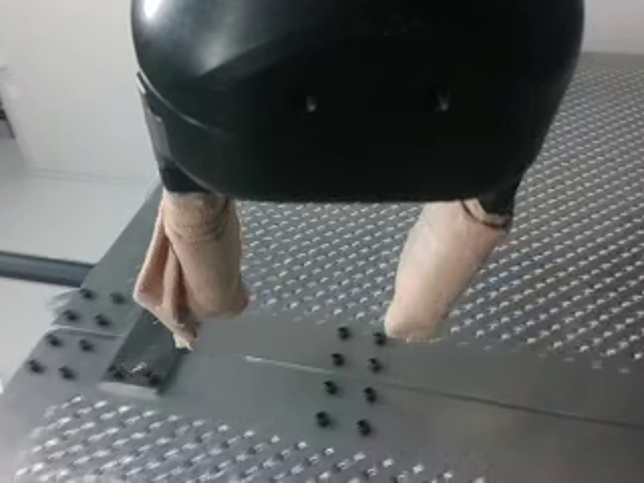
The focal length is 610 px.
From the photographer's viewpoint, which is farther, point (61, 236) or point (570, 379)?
point (61, 236)

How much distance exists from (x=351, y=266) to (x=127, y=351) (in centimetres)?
21.9

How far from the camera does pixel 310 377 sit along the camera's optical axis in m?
0.479

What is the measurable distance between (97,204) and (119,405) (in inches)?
62.44

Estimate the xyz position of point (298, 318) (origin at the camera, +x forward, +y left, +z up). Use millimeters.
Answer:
(530, 20, -68)

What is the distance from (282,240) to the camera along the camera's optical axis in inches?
24.39

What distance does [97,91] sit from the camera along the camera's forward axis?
1779 millimetres

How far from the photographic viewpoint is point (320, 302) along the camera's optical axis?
54.7cm

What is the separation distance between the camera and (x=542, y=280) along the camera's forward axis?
22.27 inches

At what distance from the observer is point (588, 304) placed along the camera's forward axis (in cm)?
54.1

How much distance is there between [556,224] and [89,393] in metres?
0.470

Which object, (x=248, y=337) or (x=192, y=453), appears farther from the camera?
(x=248, y=337)

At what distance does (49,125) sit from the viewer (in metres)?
1.905

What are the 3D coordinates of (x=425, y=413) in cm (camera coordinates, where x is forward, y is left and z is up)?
(45.1, -7.6, -12.7)

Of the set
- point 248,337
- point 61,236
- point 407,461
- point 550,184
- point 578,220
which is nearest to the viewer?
point 407,461

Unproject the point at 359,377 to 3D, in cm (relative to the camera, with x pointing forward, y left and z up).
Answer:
(47.9, -2.9, -10.7)

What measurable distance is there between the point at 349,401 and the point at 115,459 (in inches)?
6.85

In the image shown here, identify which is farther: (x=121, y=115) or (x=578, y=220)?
(x=121, y=115)

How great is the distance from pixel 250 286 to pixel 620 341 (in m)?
0.314

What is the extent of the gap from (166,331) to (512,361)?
0.285m

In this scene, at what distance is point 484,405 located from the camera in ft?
1.501

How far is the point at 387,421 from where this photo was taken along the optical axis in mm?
446

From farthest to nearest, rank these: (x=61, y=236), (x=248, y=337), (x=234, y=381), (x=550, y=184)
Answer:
(x=61, y=236) > (x=550, y=184) > (x=248, y=337) > (x=234, y=381)
